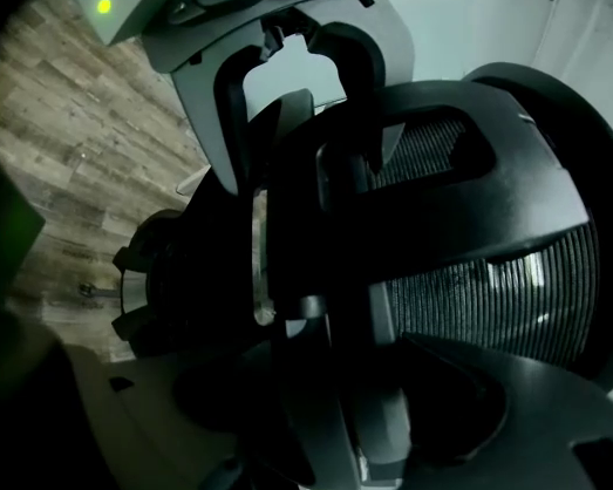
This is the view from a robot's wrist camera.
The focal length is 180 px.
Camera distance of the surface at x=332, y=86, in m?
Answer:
1.378 meters
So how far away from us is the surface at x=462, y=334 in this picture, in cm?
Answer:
71.5 centimeters
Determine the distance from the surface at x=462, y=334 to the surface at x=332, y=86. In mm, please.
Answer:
2276 millimeters
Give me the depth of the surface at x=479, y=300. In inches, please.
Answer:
28.4 inches
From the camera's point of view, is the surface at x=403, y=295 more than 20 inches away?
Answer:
Yep
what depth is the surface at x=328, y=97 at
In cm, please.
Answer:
149.8 centimeters
